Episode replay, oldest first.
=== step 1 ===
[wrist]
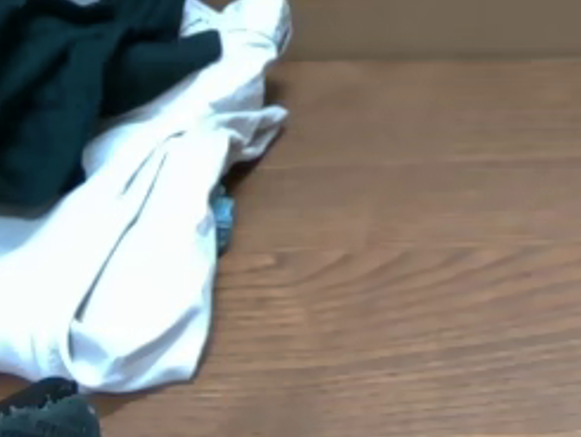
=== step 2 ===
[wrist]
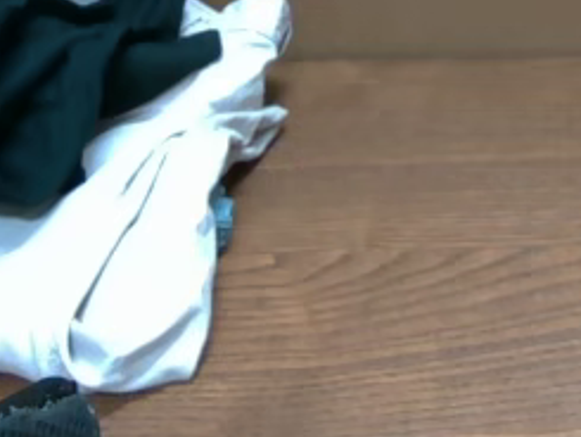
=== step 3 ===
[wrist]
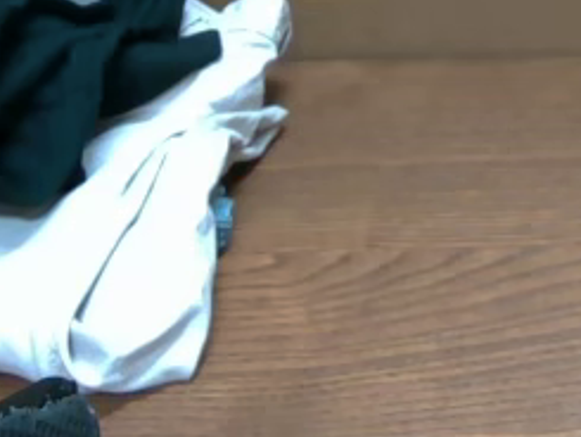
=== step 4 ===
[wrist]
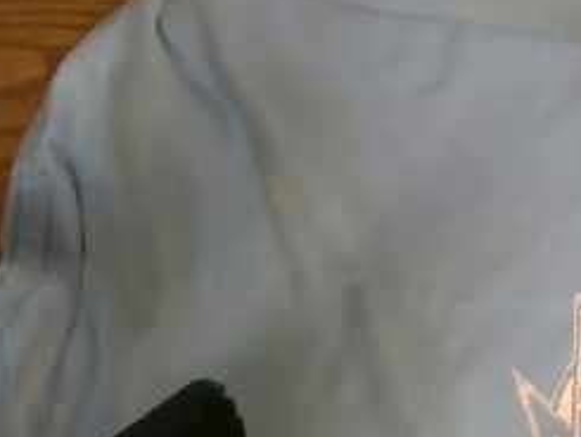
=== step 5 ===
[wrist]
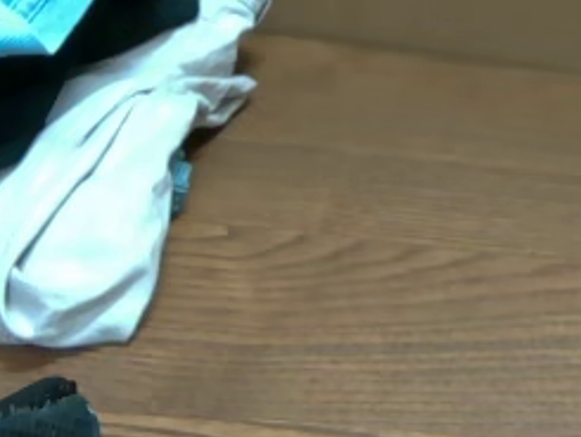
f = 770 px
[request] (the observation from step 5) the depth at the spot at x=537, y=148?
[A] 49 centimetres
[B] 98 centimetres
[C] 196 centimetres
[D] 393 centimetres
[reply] [A] 49 centimetres
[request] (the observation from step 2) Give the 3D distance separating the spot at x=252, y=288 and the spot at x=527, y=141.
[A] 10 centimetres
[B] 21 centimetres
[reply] [B] 21 centimetres
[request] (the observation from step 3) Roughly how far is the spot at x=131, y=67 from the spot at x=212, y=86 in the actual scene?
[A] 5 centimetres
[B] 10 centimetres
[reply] [A] 5 centimetres
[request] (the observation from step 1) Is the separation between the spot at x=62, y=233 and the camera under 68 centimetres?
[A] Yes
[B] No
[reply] [A] Yes
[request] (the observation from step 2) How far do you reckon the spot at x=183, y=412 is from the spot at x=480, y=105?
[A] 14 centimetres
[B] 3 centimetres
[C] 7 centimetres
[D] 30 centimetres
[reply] [D] 30 centimetres
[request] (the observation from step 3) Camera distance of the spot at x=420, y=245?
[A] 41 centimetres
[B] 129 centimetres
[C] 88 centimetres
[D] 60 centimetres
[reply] [A] 41 centimetres
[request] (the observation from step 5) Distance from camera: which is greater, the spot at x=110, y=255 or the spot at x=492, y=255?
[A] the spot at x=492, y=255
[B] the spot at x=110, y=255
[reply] [A] the spot at x=492, y=255
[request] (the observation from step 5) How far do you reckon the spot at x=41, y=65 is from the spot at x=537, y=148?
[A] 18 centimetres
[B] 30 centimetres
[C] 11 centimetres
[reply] [B] 30 centimetres
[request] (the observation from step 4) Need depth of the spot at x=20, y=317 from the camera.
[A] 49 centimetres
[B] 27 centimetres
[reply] [B] 27 centimetres
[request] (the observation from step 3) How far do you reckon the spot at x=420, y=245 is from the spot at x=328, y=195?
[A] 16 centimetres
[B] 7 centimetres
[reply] [B] 7 centimetres
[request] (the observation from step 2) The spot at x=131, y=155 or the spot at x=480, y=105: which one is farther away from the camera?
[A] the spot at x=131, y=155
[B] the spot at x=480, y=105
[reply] [B] the spot at x=480, y=105
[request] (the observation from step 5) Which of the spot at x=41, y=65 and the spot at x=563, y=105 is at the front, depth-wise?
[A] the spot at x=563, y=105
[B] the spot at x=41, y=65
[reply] [B] the spot at x=41, y=65
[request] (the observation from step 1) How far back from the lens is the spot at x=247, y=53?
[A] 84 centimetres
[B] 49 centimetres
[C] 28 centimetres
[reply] [B] 49 centimetres
